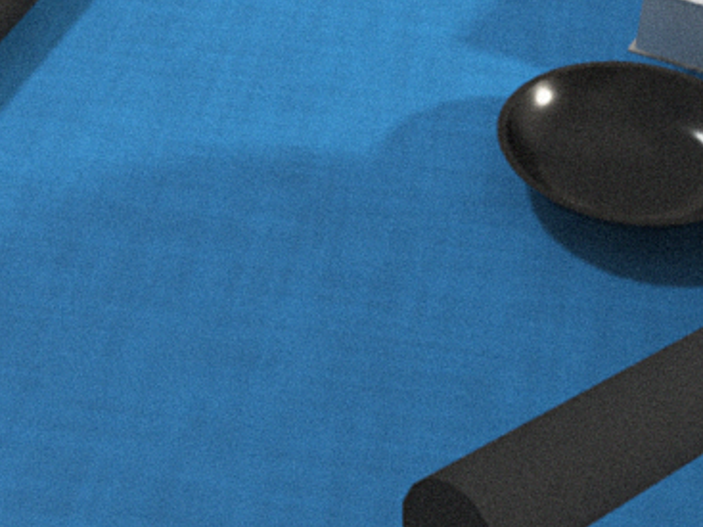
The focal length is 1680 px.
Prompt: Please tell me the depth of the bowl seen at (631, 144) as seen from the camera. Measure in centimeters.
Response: 55.8 cm.

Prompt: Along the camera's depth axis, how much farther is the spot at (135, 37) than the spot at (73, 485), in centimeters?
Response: 16.0 cm.

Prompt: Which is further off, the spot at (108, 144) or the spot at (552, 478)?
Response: The spot at (108, 144).

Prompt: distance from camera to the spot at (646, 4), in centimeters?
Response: 59.4 cm.

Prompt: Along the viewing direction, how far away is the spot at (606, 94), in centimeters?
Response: 56.9 cm.

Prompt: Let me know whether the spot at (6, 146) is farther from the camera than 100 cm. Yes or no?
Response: No.

